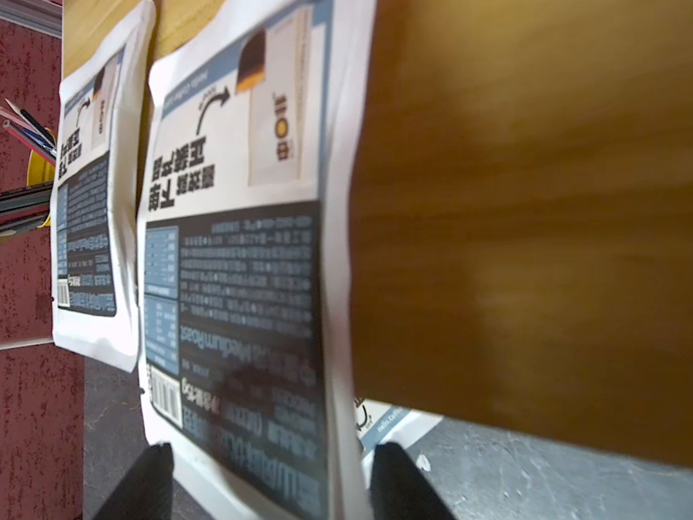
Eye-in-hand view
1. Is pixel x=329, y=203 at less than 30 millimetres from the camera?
no
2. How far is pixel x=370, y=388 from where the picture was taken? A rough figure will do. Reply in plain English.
Relative to the camera, pixel x=370, y=388 sits at a depth of 9 centimetres.
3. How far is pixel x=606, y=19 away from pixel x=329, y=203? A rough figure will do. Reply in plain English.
The real-world distance between pixel x=606, y=19 and pixel x=329, y=203 is approximately 5 centimetres.
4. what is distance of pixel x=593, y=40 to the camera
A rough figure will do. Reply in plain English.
The distance between the lens and pixel x=593, y=40 is 7 centimetres.
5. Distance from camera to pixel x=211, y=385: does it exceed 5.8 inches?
no
